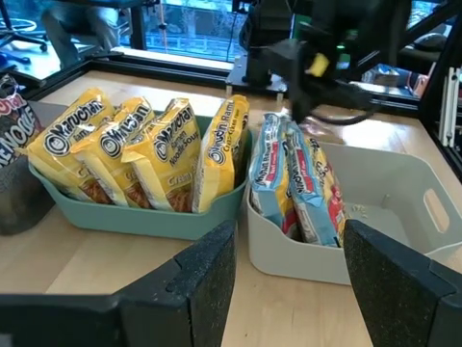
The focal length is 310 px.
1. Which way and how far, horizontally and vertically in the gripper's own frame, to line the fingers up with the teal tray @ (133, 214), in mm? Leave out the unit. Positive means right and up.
-131, -78
